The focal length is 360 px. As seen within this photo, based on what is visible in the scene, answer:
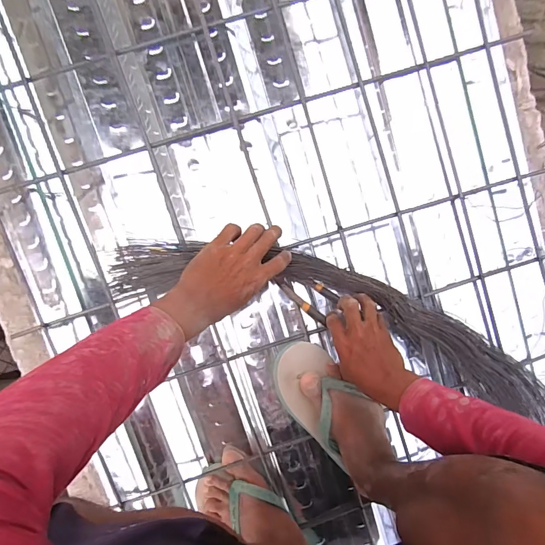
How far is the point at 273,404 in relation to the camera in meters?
0.569

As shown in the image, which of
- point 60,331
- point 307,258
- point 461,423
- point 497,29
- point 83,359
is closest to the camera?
point 83,359

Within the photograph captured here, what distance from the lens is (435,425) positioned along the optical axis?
37.0cm

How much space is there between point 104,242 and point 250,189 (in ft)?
0.871

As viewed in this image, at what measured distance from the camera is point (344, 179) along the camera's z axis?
0.709 m

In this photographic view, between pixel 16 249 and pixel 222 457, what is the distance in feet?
1.495

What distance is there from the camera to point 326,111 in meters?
0.700

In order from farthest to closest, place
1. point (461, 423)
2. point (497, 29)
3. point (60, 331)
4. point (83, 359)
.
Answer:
point (497, 29), point (60, 331), point (461, 423), point (83, 359)

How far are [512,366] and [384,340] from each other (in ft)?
0.845

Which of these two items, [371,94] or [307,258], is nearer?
[307,258]

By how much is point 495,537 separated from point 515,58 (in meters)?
0.785

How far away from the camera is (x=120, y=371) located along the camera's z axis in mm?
306

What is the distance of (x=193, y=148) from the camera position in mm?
605

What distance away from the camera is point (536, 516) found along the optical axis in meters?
0.172

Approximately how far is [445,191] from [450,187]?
0.035ft

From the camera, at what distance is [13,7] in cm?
67.3

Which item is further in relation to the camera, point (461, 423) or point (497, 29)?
point (497, 29)

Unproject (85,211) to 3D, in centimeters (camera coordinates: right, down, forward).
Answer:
(-29.8, -8.7, 64.2)

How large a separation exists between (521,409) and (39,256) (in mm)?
806

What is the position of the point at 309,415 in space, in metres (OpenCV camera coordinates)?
(0.059, 0.225, 0.524)

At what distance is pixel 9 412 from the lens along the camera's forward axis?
0.782ft

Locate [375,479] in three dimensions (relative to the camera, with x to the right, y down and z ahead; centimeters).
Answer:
(14.4, 29.1, 45.1)

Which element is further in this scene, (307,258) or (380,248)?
(380,248)
